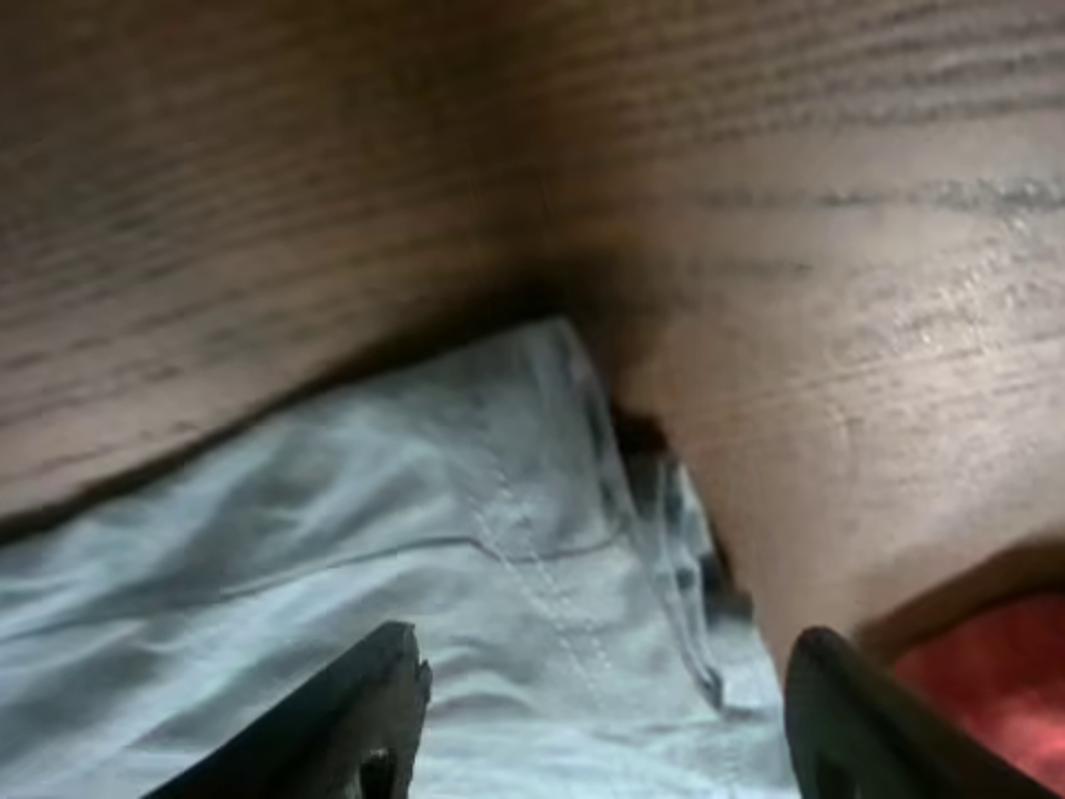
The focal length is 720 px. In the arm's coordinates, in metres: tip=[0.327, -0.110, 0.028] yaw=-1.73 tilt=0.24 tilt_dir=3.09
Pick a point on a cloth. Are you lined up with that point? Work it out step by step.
Cloth: at (429, 502)
Where the gripper would land: (599, 512)
Gap right in the picture ≈ -0.027 m
Gap up in the picture ≈ 0.001 m
Picture right, in the arm's axes = (cos(yaw), sin(yaw)) = (cos(-1.73), sin(-1.73)) = (-0.159, -0.987)
Picture up, in the arm's axes = (-sin(yaw), cos(yaw)) = (0.987, -0.159)
Move = gap right * picture right + gap up * picture up = -0.027 * (-0.159, -0.987) + 0.001 * (0.987, -0.159) = (0.005, 0.026) m
Target = tip + move = (0.327, -0.110) + (0.005, 0.026) = (0.332, -0.084) m
Length of the move = sqrt(0.005^2 + 0.026^2) = 0.026 m
Lined up (within 0.02 m)? 0.026 >= 0.02, so no
